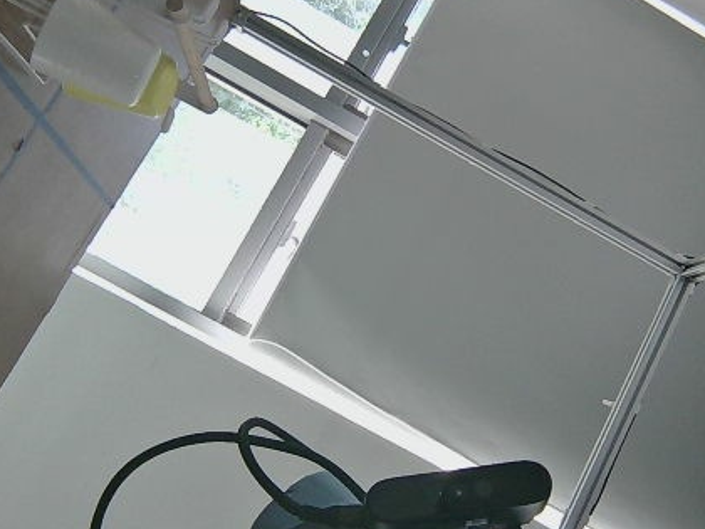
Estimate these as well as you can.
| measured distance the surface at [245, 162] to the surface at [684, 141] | 1.6 m. |
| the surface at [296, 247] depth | 2.6 m. |
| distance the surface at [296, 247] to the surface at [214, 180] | 0.4 m. |
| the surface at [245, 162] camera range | 2.8 m. |
